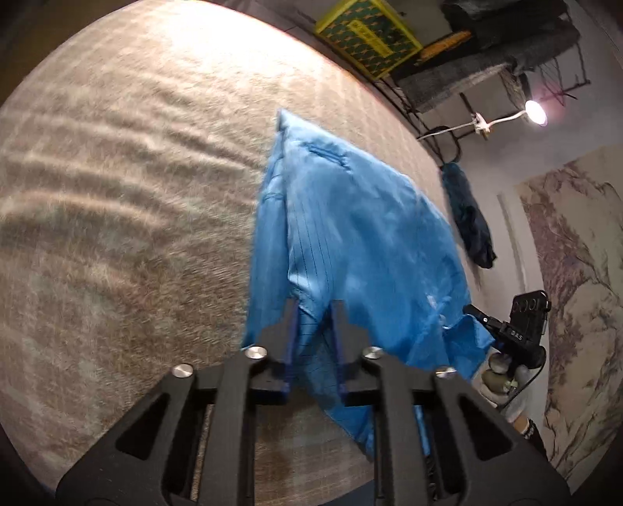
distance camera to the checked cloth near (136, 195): 11.9 centimeters
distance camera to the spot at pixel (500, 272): 110.2 centimeters
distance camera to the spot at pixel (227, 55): 20.3 centimeters
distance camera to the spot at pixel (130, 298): 10.3 centimeters
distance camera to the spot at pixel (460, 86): 67.4 centimeters
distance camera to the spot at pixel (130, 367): 9.1 centimeters
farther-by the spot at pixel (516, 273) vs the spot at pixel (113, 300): 92.1 centimeters
